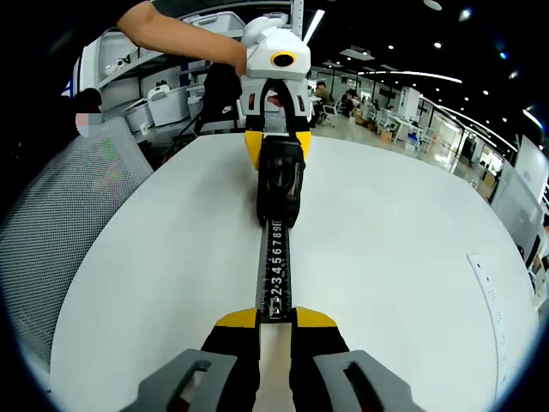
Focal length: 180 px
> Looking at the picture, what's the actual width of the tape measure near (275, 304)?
2.0 centimeters.
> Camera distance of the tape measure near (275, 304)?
11.9 centimeters.
